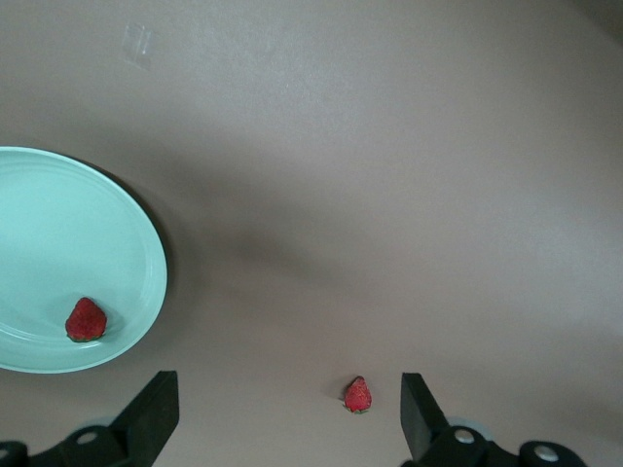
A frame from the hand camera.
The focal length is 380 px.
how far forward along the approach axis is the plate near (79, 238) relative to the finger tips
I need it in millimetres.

Around 161 millimetres.

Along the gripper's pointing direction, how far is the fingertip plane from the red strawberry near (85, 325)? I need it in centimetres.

Around 15.5 centimetres.

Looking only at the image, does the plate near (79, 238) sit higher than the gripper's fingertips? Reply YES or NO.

YES.

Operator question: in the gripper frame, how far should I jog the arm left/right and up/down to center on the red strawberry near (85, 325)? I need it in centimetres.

Left 18.7 centimetres and down 2.7 centimetres.

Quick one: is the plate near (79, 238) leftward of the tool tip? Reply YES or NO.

YES.

